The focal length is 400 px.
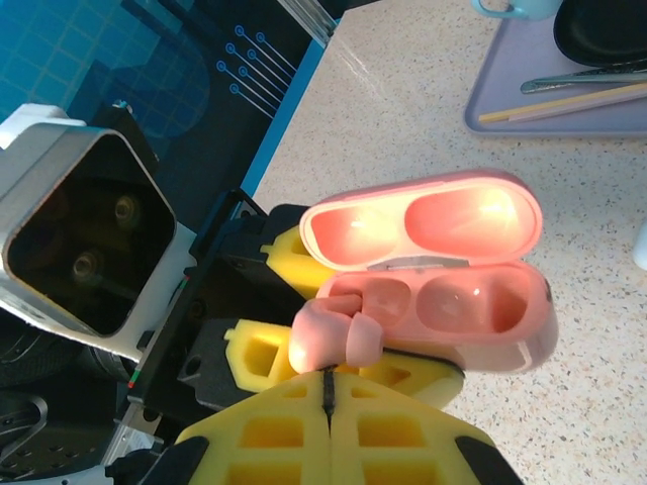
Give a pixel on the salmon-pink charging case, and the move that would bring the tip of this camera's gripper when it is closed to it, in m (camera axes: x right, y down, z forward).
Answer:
(475, 308), offset (0.035, -0.020, 0.002)

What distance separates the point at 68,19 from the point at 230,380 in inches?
26.03

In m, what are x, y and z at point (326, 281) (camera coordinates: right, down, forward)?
(0.000, 0.010, 0.117)

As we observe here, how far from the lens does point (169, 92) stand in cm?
65.8

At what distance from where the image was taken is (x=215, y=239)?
0.499 feet

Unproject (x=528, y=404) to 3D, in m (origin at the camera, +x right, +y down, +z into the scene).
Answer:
(0.163, 0.127, 0.315)

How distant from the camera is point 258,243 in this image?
140 millimetres

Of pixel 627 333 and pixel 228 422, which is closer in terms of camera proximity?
pixel 228 422

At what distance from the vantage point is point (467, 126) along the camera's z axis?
0.444 metres

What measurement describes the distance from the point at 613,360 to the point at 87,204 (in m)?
0.348

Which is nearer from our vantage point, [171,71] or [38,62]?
[38,62]

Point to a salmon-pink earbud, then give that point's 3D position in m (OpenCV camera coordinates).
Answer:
(334, 338), at (0.002, 0.021, 0.092)

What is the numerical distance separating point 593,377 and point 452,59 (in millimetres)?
410

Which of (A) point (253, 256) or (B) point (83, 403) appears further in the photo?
(B) point (83, 403)

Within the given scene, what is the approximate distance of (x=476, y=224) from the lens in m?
0.090

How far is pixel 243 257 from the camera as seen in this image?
138 millimetres

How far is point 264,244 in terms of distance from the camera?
13.8cm

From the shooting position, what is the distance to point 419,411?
0.070 meters

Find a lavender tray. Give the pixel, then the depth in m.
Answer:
(566,123), 0.377 m

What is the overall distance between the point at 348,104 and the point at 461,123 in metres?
0.220
